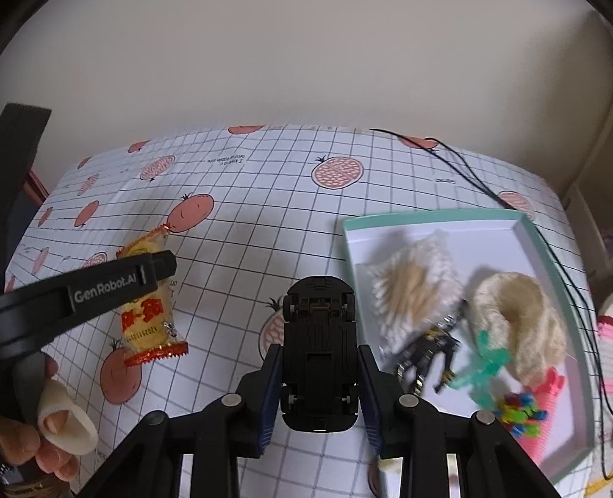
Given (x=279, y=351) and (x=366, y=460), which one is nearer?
(x=279, y=351)

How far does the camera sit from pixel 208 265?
267mm

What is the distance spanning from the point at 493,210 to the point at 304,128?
312 millimetres

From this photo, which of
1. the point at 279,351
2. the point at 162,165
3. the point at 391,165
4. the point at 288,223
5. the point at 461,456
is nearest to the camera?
the point at 461,456

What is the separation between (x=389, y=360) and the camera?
0.599ft

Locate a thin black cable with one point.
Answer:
(457, 165)

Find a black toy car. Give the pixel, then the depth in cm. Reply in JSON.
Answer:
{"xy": [318, 357], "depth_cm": 10.8}

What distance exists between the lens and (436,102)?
0.347 meters

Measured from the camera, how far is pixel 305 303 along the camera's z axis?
12.3 centimetres

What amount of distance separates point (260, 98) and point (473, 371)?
0.517 metres

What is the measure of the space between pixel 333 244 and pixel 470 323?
15.6 cm

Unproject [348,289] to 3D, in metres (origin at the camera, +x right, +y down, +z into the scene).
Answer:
(0.020, 0.019, 0.125)

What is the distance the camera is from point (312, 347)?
4.36 inches

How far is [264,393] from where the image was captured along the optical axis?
0.078 metres

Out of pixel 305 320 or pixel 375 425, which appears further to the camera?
pixel 305 320

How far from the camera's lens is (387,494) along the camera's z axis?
112mm

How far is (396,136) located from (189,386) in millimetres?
434

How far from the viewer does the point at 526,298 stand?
6.62 inches

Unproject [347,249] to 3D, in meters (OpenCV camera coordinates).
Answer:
(0.035, 0.000, 0.224)

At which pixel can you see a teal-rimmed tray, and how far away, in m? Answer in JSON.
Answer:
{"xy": [439, 217], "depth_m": 0.246}
